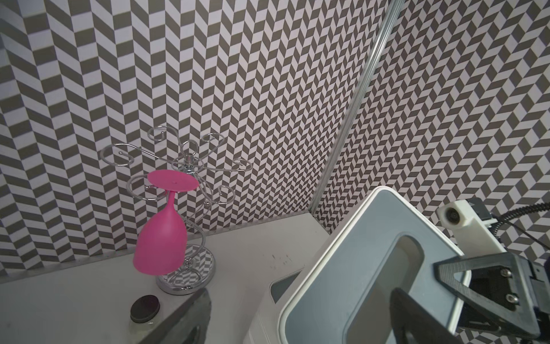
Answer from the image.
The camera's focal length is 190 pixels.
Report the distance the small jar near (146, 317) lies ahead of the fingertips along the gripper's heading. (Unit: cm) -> 14.6 cm
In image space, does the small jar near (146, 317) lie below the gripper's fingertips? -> yes
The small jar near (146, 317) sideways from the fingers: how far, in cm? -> left by 26.0 cm
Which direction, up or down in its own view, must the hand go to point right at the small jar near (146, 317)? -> down
